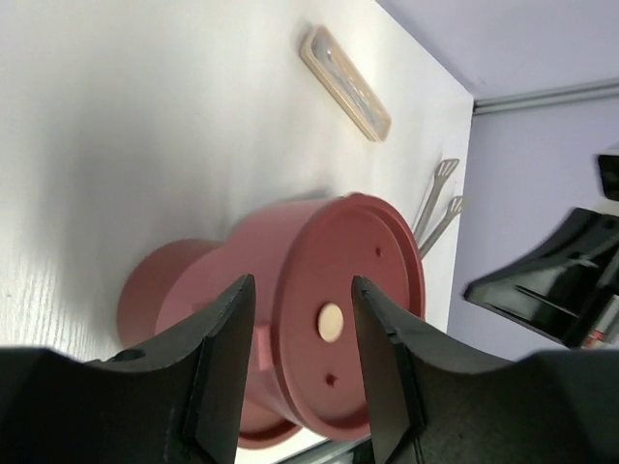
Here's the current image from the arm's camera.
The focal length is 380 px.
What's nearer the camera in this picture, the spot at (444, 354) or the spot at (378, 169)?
The spot at (444, 354).
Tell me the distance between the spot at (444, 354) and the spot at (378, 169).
58.6cm.
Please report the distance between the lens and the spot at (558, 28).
62.8cm.
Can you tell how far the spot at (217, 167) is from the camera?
41.3cm.
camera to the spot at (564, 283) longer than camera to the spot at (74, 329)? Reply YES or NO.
NO.
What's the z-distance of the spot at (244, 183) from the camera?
44.0cm.
